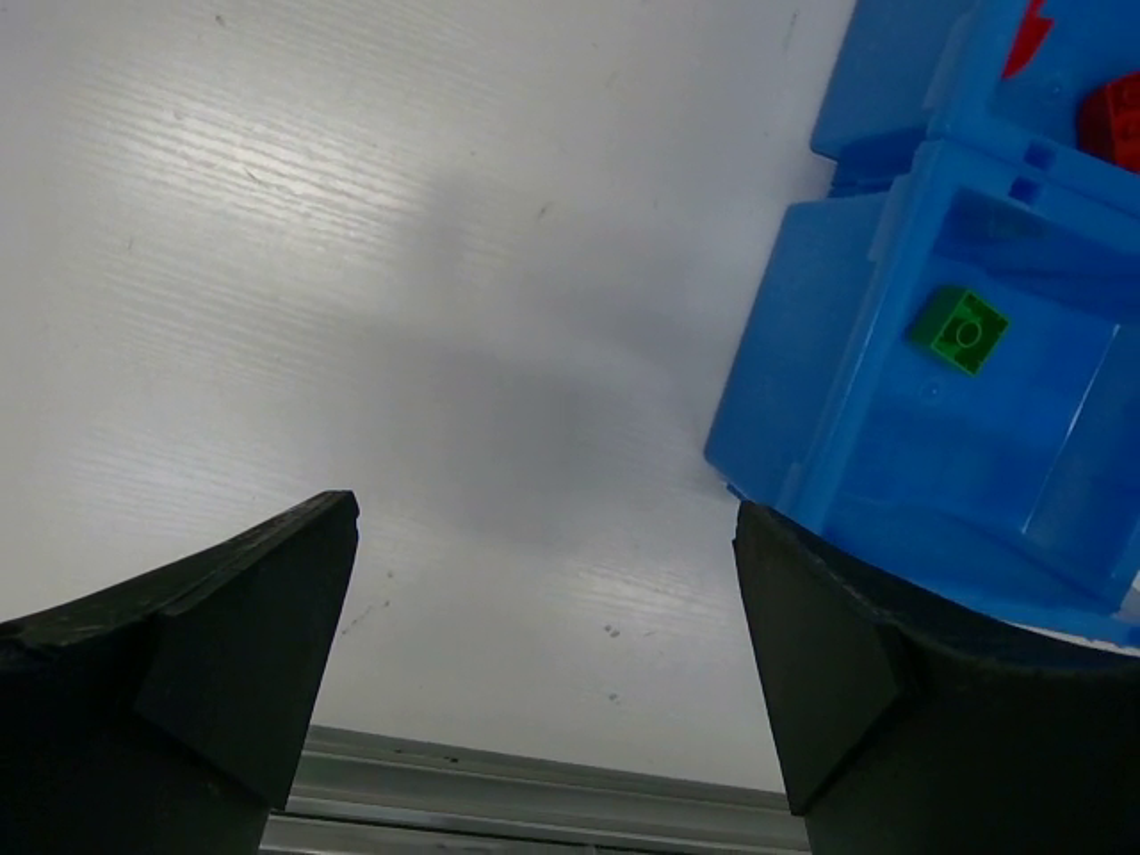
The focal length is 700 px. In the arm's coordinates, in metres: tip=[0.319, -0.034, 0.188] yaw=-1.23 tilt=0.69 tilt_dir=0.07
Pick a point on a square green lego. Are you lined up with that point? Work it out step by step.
Square green lego: pixel (959, 328)
Spot straight below the gripper: (474, 384)
Error right in the picture ~ 0.227 m
Error up in the picture ~ 0.026 m
Picture right, in the arm's axes = (cos(yaw), sin(yaw)) = (cos(-1.23), sin(-1.23)) = (0.334, -0.942)
Picture up, in the arm's axes = (-sin(yaw), cos(yaw)) = (0.942, 0.334)
Move = error right * picture right + error up * picture up = 0.227 * (0.334, -0.942) + 0.026 * (0.942, 0.334) = (0.100, -0.205) m
Goal = tip + move = (0.319, -0.034) + (0.100, -0.205) = (0.419, -0.239) m
Length of the move = sqrt(0.100**2 + (-0.205)**2) = 0.228 m
Lined up (within 0.02 m)? 0.228 >= 0.02, so no
